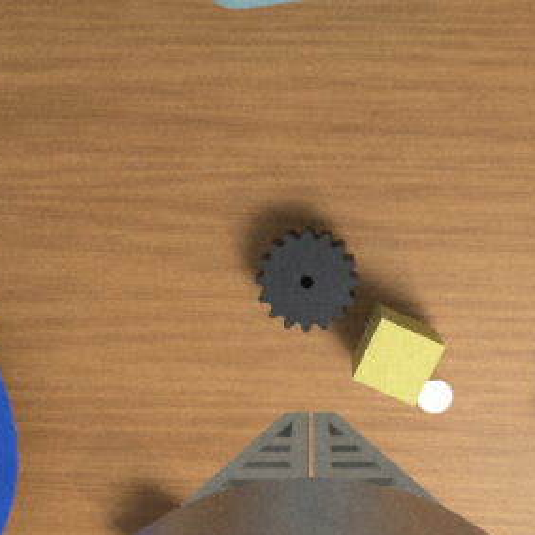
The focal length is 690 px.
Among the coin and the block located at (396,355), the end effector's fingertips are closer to the block.
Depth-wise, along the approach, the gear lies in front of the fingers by twenty centimetres.
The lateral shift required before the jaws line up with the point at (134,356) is ten centimetres to the left.
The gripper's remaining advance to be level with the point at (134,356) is twenty-two centimetres.
